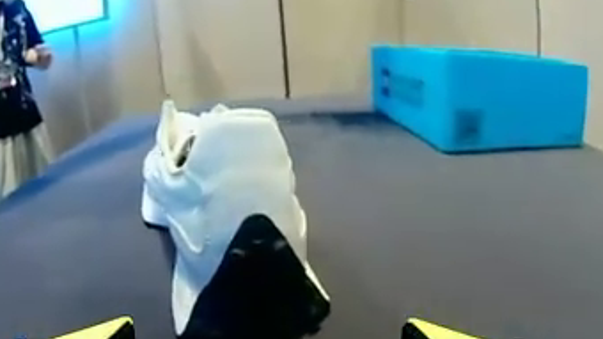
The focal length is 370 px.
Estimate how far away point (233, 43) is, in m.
1.746
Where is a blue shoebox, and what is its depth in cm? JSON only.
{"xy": [469, 100], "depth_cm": 44.8}
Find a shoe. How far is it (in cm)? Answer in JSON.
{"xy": [217, 165], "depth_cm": 16.4}
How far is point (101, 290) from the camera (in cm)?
24.8
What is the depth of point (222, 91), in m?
1.874
